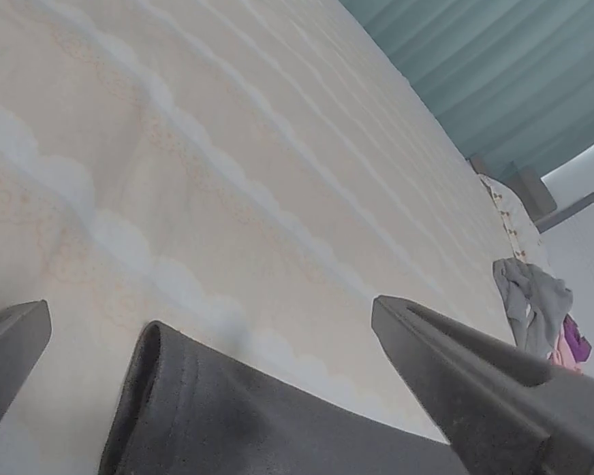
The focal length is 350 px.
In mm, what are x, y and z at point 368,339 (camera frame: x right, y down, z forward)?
(47, 67, 238)

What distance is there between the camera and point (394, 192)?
1.328ft

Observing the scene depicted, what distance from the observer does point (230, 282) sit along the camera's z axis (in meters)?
0.16

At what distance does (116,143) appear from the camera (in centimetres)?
13.0

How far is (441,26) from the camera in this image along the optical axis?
1.36 m

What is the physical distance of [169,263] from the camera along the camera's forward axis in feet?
0.45

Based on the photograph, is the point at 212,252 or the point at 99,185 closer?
the point at 99,185

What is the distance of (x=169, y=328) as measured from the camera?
4.90 inches

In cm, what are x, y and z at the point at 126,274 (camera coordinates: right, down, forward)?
(-6.0, 1.6, 11.9)

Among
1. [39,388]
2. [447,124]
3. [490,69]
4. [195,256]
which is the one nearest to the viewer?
[39,388]

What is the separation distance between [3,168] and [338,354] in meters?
0.19

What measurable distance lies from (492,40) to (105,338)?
182.1 cm

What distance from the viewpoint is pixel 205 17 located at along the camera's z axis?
0.24 m

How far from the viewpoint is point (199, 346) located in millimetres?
131

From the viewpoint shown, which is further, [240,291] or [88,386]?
[240,291]

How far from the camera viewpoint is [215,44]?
232 millimetres

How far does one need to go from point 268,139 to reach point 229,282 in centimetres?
11.5

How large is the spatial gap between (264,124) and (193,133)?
76 mm

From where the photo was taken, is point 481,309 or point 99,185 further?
point 481,309

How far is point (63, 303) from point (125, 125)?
83mm

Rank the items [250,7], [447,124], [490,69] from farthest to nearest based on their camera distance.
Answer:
[447,124] → [490,69] → [250,7]

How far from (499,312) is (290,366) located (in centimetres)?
58.4

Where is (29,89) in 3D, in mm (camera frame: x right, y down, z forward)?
(-102, -53, 101)
